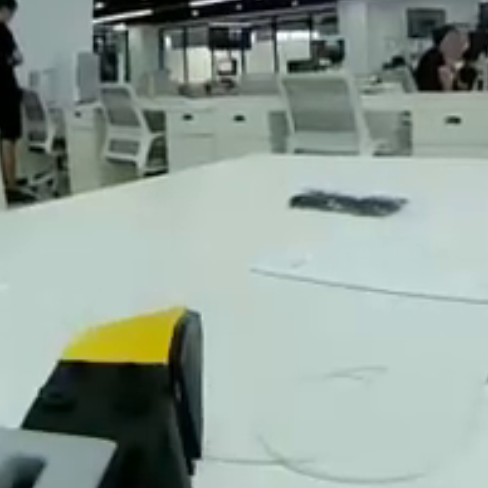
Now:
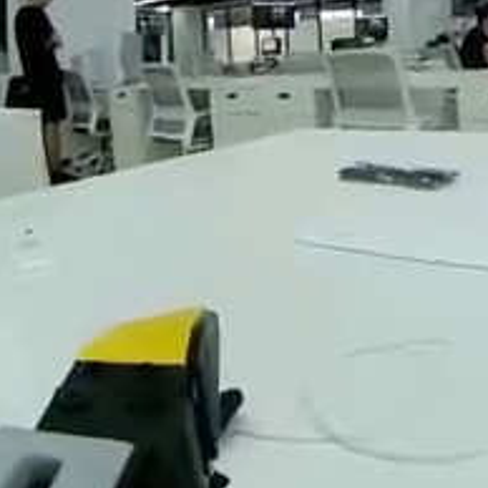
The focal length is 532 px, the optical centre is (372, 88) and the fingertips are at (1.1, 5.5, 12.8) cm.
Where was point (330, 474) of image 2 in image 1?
out of view
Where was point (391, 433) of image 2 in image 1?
[339, 455]
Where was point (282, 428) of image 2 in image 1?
[235, 450]
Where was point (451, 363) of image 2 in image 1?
[401, 389]
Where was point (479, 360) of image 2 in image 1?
[428, 386]
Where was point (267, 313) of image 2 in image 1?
[221, 339]
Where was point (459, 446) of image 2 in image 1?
[406, 467]
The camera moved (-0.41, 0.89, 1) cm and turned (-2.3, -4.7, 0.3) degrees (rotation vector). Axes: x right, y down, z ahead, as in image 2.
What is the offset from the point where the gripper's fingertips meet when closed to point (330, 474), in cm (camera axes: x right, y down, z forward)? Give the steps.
Match in image 1: out of view, so can't triangulate
Depth ≈ 16.9 cm
Right of the camera ≈ -1.6 cm
Down from the camera ≈ 15.2 cm
From the fingertips = (right, down, depth) − fingertips = (-1.6, 15.2, 16.9) − (1.1, 5.5, 12.8) = (-2.7, 9.7, 4.1) cm
Is that point where the fingertips would close? no
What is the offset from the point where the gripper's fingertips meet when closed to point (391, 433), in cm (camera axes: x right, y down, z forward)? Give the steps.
Match in image 1: (339, 455)
Lens distortion: too large to triangulate
Depth ≈ 19.5 cm
Right of the camera ≈ 0.8 cm
Down from the camera ≈ 15.0 cm
From the fingertips = (right, down, depth) − fingertips = (0.8, 15.0, 19.5) − (1.1, 5.5, 12.8) = (-0.3, 9.5, 6.7) cm
Is that point where the fingertips would close? no
